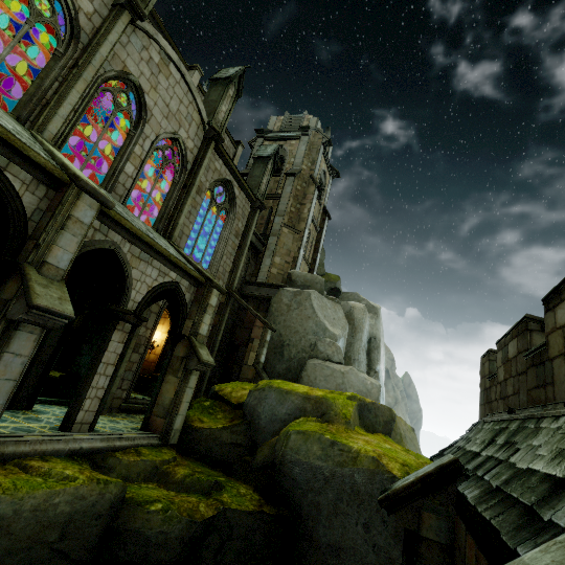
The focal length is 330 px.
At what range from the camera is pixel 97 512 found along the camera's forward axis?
22.7 feet

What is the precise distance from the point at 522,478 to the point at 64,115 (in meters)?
13.1

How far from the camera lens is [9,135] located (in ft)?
21.8

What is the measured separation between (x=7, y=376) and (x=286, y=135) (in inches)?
1019

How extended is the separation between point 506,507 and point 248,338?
18.5m

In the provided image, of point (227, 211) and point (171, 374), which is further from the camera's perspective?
point (227, 211)

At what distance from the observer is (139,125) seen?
13049 millimetres

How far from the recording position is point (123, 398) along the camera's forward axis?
46.4 ft

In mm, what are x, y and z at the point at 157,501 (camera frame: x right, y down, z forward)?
(-2735, 4811, 7836)

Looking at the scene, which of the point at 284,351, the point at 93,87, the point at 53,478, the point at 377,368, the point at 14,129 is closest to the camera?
the point at 53,478

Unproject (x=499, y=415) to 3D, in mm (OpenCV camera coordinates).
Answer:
(5018, 3059, 7636)

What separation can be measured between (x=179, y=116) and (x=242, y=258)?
8.54 m

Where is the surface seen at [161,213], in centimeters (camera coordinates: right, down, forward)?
(-527, -305, 1487)

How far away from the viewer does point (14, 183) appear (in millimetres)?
7048

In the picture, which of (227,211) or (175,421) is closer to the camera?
(175,421)

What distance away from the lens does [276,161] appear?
77.4 feet

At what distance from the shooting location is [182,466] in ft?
34.2

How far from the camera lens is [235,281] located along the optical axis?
20.2m

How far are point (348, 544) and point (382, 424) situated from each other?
475 cm

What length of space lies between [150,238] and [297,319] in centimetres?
1131

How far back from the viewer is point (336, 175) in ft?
103

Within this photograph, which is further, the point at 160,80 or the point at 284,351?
the point at 284,351

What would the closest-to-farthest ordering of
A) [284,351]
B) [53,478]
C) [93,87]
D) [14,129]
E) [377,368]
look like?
[53,478]
[14,129]
[93,87]
[284,351]
[377,368]
